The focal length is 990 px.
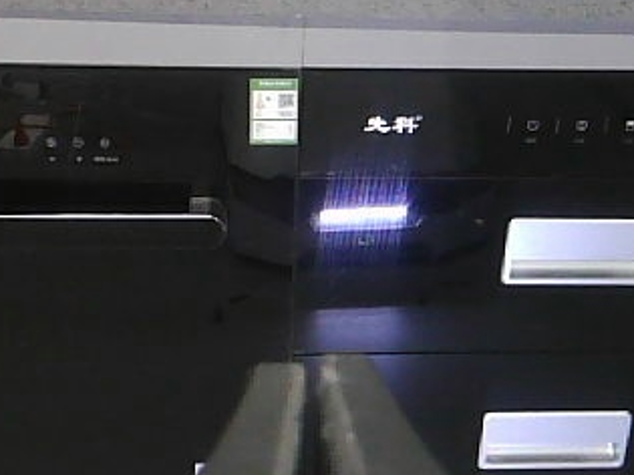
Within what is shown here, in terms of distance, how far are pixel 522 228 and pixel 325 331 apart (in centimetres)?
22.5

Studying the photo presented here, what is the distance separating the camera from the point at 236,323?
1031mm

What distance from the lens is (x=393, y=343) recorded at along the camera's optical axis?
1.06m

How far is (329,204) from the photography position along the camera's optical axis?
3.203ft

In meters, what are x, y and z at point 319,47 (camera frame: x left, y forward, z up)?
(-0.002, 0.897, 0.171)

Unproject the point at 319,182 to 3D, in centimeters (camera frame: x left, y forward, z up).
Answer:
(-0.2, 96.4, 5.3)

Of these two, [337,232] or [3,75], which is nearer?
[3,75]

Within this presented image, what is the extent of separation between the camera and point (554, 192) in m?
0.99

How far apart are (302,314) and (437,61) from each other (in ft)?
0.97

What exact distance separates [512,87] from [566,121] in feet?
0.22

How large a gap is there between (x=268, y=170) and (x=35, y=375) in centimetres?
32.5

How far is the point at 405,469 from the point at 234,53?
82.6 cm

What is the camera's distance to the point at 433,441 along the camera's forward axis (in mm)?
1123

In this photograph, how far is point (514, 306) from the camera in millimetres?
1050

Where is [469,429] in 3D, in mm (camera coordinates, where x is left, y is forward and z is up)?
(-167, 1124, -210)

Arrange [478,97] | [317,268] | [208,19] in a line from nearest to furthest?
[208,19], [478,97], [317,268]

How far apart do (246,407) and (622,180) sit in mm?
932

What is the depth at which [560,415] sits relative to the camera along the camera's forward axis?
1.12 m

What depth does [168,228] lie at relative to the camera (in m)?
0.94

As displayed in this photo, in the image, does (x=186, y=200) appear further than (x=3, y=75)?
Yes

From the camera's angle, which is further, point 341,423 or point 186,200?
point 186,200

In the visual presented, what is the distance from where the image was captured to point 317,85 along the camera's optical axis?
917 millimetres

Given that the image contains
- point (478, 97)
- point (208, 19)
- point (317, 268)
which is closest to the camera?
point (208, 19)
